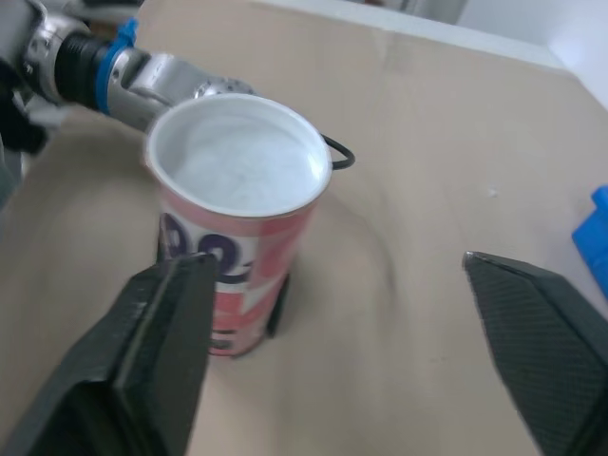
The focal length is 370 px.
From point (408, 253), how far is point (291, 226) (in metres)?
0.196

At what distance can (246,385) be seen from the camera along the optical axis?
22.5 cm

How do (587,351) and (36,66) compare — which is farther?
(36,66)

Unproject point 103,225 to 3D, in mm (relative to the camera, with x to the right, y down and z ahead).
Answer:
(-150, -2, 274)

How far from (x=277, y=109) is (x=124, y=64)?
0.572 ft

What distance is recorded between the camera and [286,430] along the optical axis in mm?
214

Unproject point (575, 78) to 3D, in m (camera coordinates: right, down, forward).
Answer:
(0.514, -0.285, 0.706)

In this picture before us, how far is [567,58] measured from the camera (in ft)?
2.390

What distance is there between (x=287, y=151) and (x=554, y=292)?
0.395ft

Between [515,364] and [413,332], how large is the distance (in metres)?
0.202

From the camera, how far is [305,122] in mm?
170

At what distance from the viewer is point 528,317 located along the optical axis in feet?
0.245

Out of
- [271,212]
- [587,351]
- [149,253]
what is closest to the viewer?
[587,351]

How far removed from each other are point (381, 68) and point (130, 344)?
1.857ft

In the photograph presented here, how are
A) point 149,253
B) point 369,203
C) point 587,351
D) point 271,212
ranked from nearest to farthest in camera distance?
1. point 587,351
2. point 271,212
3. point 149,253
4. point 369,203

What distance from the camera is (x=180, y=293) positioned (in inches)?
2.76

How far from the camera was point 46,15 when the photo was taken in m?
0.276

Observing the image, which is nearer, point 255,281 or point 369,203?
point 255,281

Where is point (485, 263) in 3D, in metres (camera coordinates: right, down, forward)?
(0.045, 0.009, 0.092)

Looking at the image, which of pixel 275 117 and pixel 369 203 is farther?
pixel 369 203

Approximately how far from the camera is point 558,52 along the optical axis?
75.2 centimetres

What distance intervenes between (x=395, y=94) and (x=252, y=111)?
0.385 m

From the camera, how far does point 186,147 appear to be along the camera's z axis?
0.518 feet
